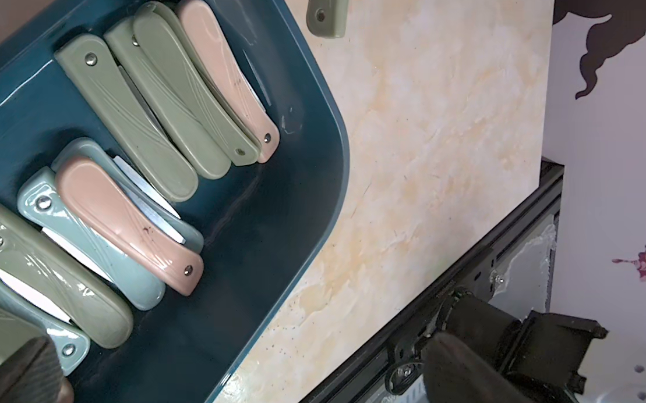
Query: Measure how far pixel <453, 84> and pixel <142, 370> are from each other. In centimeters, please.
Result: About 35.2 cm
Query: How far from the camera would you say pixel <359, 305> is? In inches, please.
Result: About 15.4 in
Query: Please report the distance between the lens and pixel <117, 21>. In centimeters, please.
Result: About 16.1 cm
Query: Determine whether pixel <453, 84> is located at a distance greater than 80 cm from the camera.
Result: No
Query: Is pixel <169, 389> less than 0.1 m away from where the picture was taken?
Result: No
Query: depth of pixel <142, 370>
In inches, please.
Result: About 7.9 in
